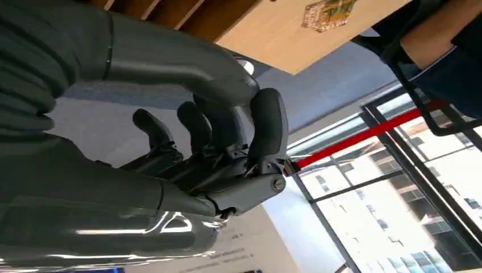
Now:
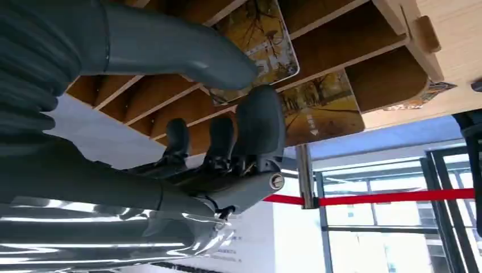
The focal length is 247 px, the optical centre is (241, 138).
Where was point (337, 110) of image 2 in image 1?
out of view
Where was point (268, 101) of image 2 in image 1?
moved
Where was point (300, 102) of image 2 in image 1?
out of view
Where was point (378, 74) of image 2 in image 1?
out of view
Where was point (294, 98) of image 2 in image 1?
out of view
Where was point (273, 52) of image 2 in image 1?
out of view
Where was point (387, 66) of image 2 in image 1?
out of view
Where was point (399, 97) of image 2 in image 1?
out of view
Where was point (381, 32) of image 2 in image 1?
out of view
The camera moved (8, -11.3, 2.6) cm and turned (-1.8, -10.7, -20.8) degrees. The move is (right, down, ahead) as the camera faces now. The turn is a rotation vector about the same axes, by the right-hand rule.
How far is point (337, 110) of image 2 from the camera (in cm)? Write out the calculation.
In image 1: out of view, so can't triangulate
Depth ≈ 15.9 cm
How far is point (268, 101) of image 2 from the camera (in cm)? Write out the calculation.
In image 1: it moved, so can't triangulate
Depth ≈ 12.2 cm
